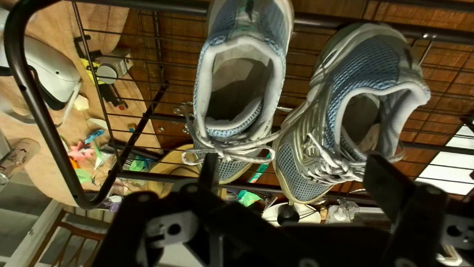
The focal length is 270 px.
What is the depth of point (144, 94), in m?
0.732
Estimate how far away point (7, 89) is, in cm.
71.2
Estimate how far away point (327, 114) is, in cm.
27.1
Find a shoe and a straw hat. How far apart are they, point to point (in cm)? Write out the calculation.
Shoe: at (369, 89), depth ≈ 23.1 cm
Straw hat: at (172, 166), depth ≈ 85.4 cm
Offset in the image plane ≈ 35.0 cm
Depth offset = 85.4 - 23.1 = 62.3 cm
Total distance = √(offset in the image plane² + depth offset²) = √(35.0² + 62.3²) = 71.5 cm
